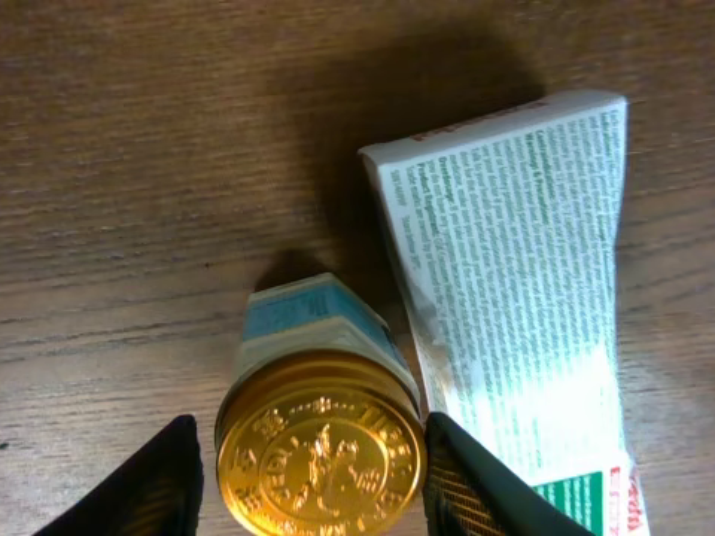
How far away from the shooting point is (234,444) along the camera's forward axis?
8.1 cm

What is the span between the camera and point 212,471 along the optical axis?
0.146 meters

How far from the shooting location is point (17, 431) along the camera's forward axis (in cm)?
13.3

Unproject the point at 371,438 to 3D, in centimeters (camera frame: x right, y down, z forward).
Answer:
(0.2, 2.9, 8.3)

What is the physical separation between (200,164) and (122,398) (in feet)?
0.236

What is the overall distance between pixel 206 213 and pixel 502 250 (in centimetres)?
7.2

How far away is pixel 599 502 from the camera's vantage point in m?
0.125

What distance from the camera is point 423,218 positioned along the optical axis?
3.89 inches

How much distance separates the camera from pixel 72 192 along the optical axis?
116 millimetres

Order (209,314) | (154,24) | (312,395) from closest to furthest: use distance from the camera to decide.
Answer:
(312,395)
(154,24)
(209,314)

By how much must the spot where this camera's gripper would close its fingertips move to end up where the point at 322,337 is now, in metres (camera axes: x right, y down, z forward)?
(0.002, -0.020, 0.000)

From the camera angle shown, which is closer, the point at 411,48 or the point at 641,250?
the point at 411,48

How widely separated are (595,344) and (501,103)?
62 millimetres

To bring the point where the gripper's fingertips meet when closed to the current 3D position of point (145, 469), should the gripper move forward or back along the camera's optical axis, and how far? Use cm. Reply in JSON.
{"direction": "back", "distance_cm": 2.7}

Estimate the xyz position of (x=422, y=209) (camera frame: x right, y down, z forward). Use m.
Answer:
(0.013, -0.012, 0.098)

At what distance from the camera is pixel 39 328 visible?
0.410 ft

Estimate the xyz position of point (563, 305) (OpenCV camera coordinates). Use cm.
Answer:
(4.4, 0.8, 10.6)

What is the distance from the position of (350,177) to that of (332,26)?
0.036m

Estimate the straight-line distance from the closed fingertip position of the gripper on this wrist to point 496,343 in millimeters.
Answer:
45

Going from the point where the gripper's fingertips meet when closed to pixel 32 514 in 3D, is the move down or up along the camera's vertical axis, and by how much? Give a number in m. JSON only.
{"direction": "down", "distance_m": 0.044}

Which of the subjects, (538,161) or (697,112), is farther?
(697,112)

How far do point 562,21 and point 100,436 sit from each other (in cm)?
16.8

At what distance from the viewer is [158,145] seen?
115 mm

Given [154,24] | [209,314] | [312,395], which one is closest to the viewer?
[312,395]

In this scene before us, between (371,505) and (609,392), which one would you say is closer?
(371,505)

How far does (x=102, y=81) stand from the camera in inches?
4.29
